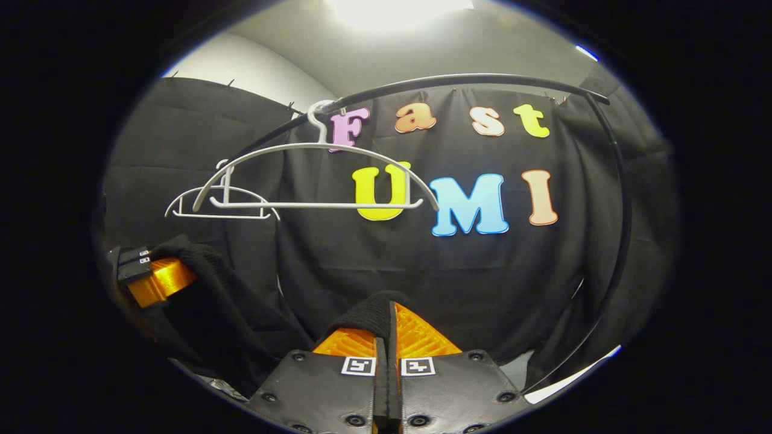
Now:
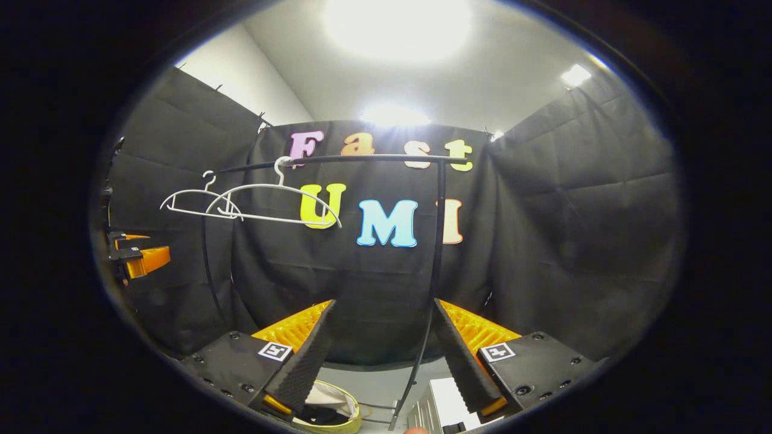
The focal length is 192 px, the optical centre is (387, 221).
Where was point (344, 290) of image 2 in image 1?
[419, 294]
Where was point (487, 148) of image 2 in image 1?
[556, 112]
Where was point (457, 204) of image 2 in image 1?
[545, 175]
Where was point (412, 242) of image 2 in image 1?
[503, 226]
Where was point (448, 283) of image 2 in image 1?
[539, 274]
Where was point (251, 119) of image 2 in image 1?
[278, 109]
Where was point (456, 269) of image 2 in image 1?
[548, 255]
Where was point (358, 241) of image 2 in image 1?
[434, 231]
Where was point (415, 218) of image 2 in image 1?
[503, 196]
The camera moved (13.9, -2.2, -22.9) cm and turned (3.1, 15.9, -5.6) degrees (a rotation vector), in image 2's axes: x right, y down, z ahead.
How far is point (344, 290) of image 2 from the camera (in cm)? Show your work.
Match in image 1: (419, 294)
Lens distortion: too large to triangulate
Estimated depth ≈ 106.0 cm
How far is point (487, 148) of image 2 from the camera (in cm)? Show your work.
Match in image 1: (556, 112)
Lens distortion: too large to triangulate
Estimated depth ≈ 114.8 cm
